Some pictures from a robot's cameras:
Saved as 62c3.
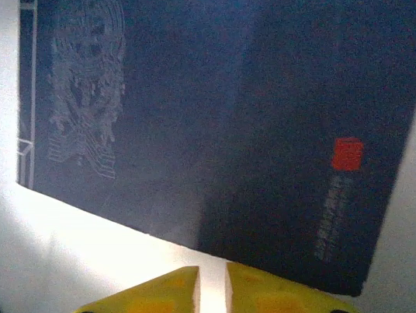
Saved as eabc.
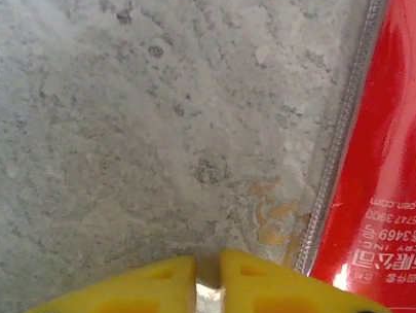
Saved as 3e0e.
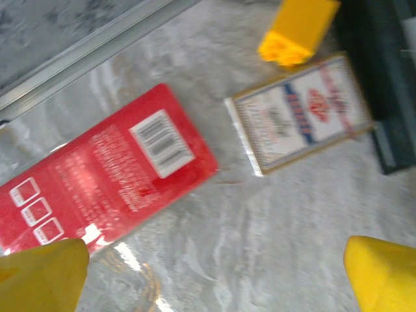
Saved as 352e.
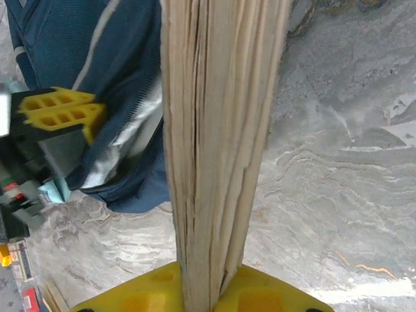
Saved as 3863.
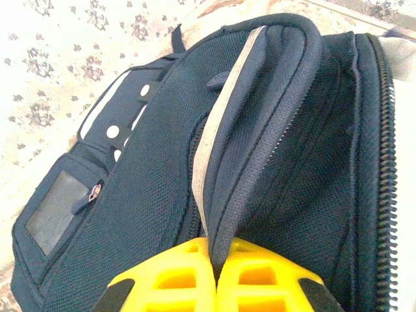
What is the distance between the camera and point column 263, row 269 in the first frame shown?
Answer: Around 3.7 inches.
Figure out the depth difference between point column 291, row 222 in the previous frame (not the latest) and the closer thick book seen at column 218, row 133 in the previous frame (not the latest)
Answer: Around 7.5 inches.
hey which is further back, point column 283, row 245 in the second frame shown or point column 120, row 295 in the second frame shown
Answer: Point column 283, row 245 in the second frame shown.
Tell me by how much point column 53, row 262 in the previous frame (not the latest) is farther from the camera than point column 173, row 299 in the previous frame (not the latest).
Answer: Around 19.5 inches.
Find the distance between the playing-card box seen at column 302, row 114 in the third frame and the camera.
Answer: Around 7.0 inches.
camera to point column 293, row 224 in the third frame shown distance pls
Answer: Around 7.7 inches.
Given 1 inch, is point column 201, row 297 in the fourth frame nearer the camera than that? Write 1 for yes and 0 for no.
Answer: 0
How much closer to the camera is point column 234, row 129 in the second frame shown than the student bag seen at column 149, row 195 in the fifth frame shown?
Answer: 1.9 inches.
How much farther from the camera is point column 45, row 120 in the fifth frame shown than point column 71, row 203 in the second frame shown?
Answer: 13.5 inches.
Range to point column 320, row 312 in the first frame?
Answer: Around 2.4 inches.
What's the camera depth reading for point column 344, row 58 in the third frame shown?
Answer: Around 7.1 inches.
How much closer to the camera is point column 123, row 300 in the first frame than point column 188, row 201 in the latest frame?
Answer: 1.9 inches.
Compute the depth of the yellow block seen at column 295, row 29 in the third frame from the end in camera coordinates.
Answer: Around 6.4 inches.
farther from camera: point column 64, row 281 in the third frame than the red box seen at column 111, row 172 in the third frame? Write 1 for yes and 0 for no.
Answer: 0
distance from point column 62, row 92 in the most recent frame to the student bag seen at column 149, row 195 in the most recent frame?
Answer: Around 14.9 inches.
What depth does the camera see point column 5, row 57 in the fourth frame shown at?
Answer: Around 22.8 inches.
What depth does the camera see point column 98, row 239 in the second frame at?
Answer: Around 3.3 inches.
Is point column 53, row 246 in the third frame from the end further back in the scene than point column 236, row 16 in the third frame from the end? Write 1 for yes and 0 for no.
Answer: 0
